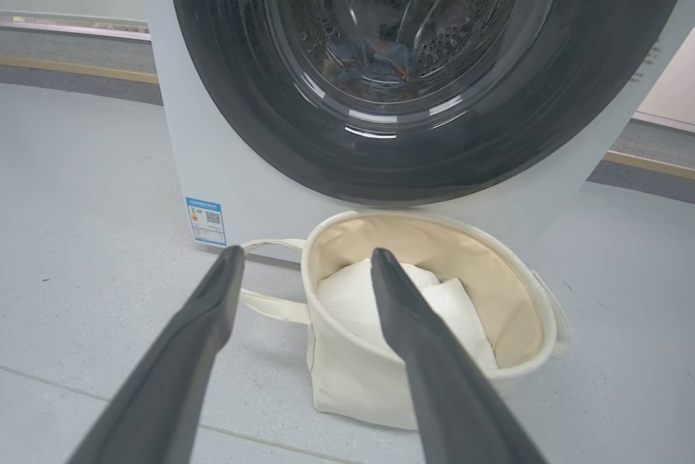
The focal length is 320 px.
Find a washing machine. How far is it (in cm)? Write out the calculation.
Pixel: (442, 104)
Endpoints: (168, 125), (624, 125)
Size in the image = 624 − 168 = 456 px
Real size ≈ 60.2 cm
Depth = focal length × real size ÷ size in the image = 320 × 60.2 ÷ 456 = 42.2 cm
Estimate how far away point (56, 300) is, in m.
0.582
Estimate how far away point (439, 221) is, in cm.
49.8
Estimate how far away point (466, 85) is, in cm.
39.1
